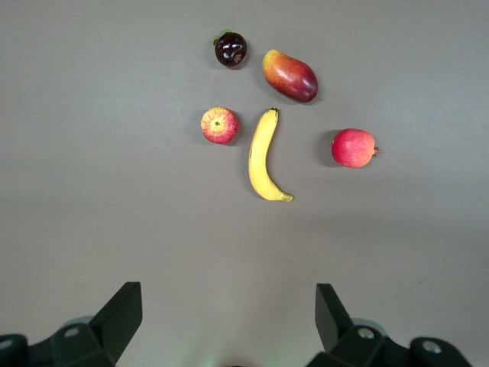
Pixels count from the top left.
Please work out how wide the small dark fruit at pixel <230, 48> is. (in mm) That'd be about 60 mm.
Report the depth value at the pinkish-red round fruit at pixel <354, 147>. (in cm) 53.8 cm.
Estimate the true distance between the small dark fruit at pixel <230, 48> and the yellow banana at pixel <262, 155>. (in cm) That's roughly 20.7 cm.
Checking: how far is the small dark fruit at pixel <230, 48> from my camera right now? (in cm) It's 54.3 cm away.
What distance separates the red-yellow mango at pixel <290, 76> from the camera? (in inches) Depth: 21.3 in.
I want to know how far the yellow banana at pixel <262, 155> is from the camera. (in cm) It's roughly 58.8 cm from the lens.
